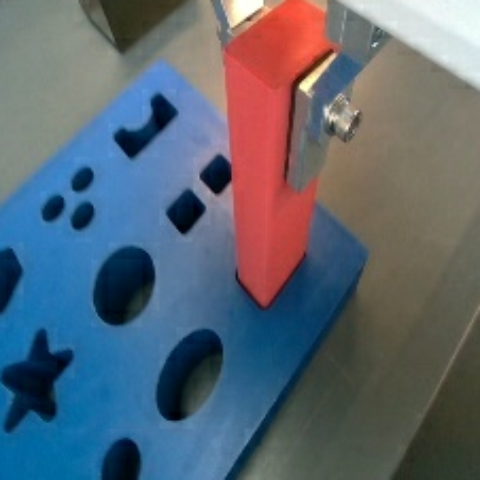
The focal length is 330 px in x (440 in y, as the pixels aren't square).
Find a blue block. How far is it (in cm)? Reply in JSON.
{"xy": [113, 279], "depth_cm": 24.3}
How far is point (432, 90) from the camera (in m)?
0.327
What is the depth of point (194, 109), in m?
0.279
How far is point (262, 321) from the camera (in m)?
0.204
